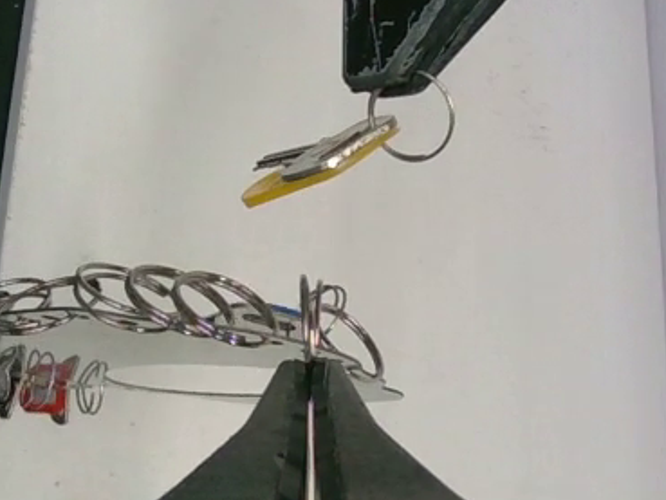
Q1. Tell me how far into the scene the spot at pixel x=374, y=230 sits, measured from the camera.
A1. The depth is 56.4 centimetres.

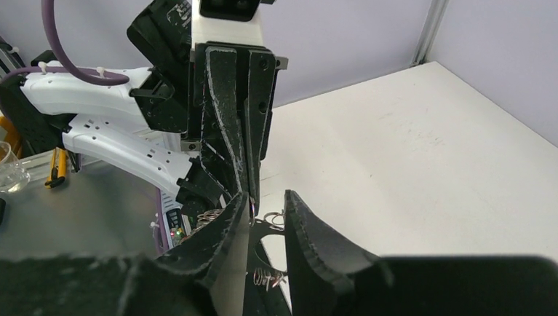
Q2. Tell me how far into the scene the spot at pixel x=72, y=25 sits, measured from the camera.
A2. The depth is 59.0 centimetres.

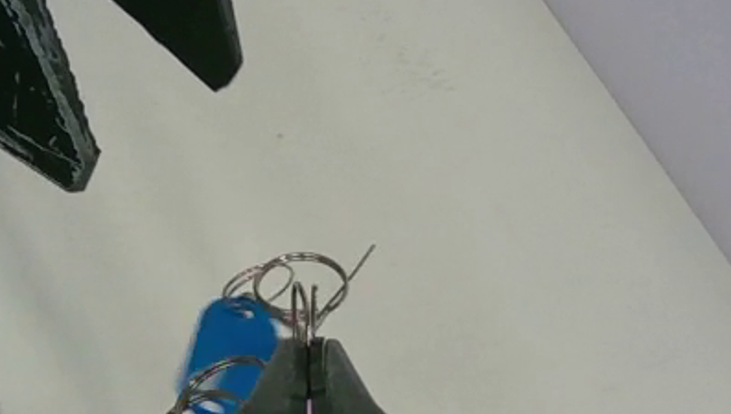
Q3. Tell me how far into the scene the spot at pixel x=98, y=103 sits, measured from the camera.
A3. The depth is 57.4 centimetres.

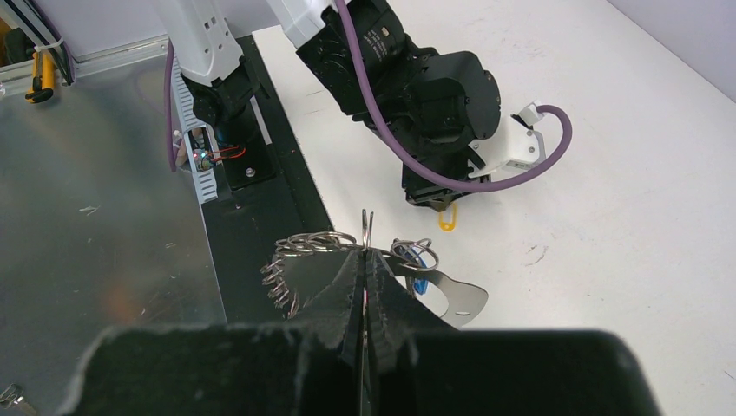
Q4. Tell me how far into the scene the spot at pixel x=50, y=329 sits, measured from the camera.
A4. The depth is 45.6 centimetres.

